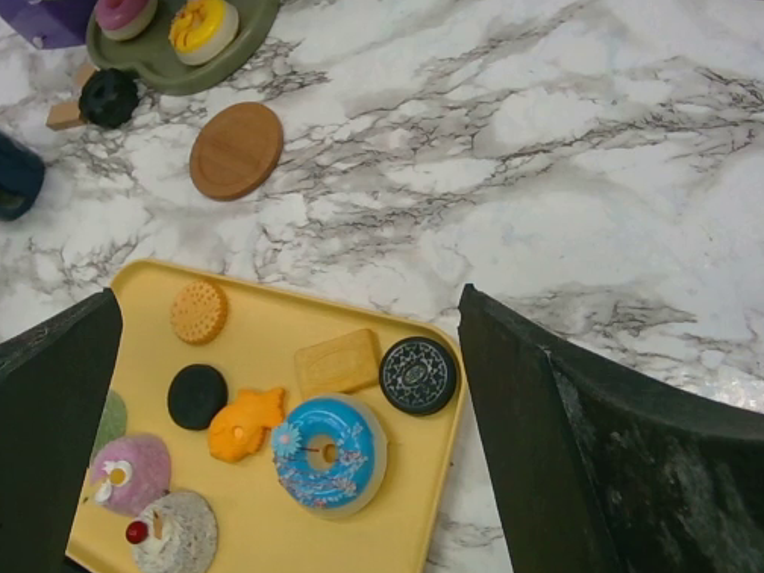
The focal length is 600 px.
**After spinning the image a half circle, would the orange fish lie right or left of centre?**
right

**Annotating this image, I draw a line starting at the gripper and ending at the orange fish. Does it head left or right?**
left

